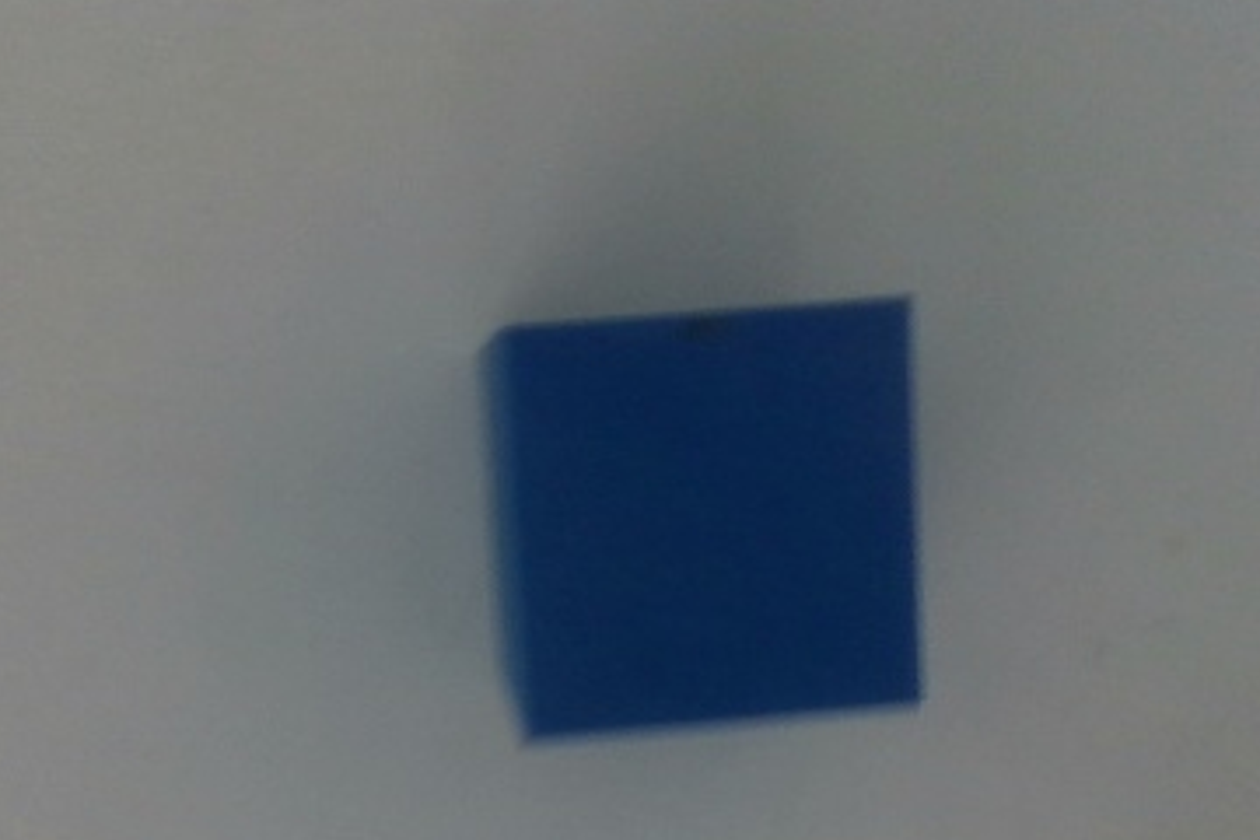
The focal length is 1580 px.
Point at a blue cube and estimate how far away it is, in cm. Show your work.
Location: (705, 512)
Endpoints: (499, 534), (914, 504)
Size in pixels = √((914 − 499)² + (534 − 504)²) = 416 px
Real size ≈ 5.1 cm
Depth = focal length × real size / size in pixels = 1580 × 5.1 / 416 = 19.4 cm
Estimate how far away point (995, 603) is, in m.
0.248
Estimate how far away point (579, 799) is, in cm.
24.6
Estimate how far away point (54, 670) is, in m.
0.237
